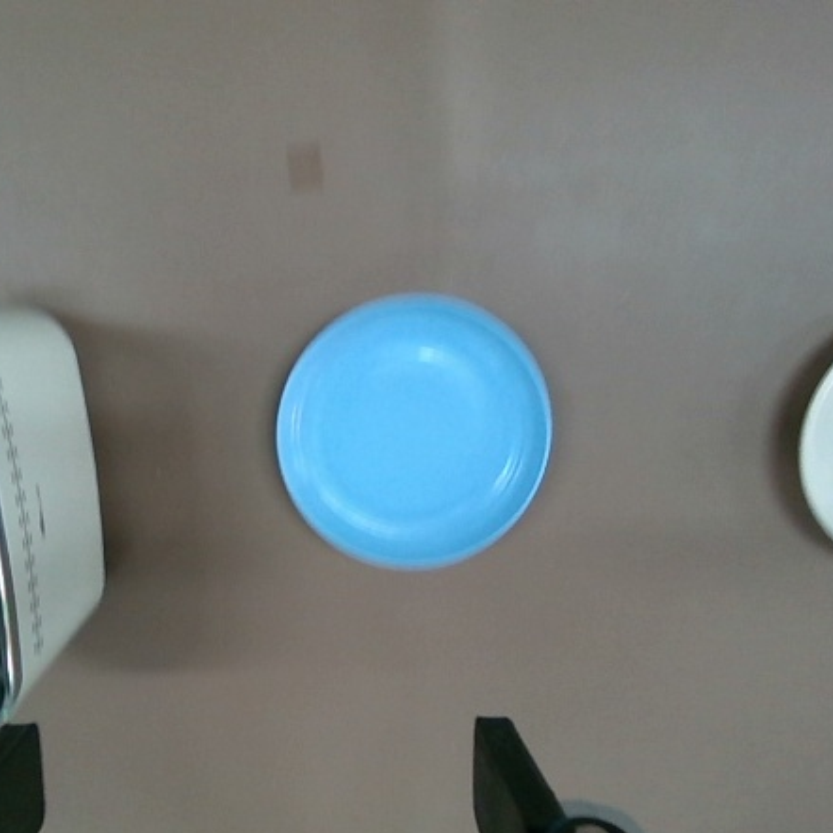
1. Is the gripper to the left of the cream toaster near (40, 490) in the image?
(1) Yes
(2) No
2
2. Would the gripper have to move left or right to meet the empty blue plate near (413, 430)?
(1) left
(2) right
2
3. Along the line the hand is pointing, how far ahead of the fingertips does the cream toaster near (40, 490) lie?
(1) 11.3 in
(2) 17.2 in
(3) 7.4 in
1
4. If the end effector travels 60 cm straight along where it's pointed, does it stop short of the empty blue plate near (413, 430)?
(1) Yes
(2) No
2
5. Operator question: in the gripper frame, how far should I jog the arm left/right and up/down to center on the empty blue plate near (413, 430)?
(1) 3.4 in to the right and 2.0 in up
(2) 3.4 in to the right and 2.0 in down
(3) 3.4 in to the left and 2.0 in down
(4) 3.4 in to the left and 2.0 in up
1
